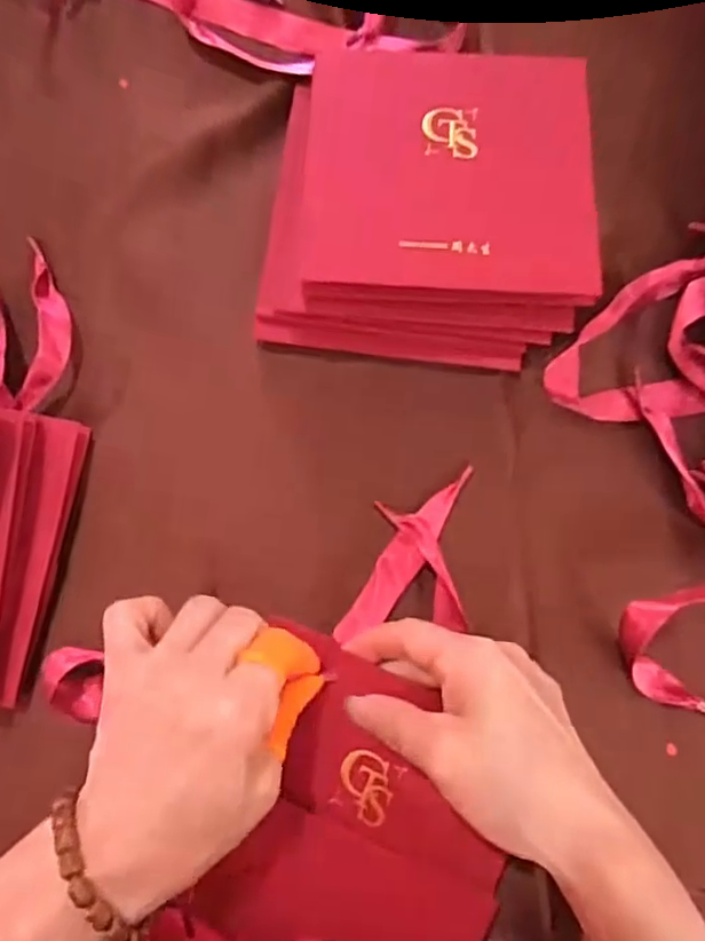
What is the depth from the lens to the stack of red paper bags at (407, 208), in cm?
36.5
